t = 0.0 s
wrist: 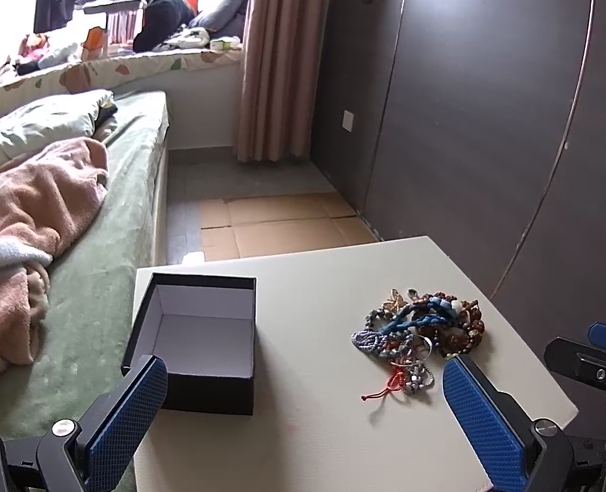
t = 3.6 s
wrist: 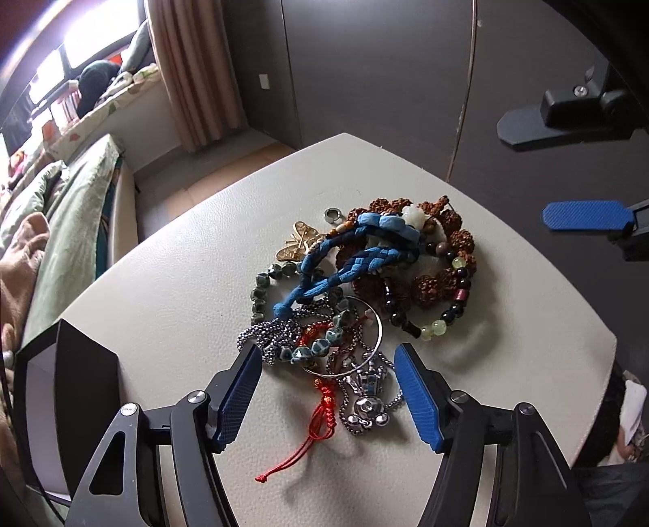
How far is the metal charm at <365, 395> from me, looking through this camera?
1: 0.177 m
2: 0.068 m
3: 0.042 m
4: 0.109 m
4: 0.109 m
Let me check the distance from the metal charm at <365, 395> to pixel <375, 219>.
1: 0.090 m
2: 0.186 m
1: 0.090 m
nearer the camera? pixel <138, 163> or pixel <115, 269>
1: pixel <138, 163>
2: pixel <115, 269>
2: pixel <115, 269>
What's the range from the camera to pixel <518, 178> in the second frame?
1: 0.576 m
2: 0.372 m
2: 0.372 m
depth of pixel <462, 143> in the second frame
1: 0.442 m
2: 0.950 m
1: 0.442 m
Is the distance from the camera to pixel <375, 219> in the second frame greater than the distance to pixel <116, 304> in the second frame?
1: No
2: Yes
1: No
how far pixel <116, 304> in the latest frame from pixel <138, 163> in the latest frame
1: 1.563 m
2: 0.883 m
1: 1.563 m
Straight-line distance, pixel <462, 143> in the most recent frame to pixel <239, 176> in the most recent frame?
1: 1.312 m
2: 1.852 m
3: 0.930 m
3: 0.930 m
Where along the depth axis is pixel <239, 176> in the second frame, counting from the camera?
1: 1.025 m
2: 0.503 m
1: 1.025 m
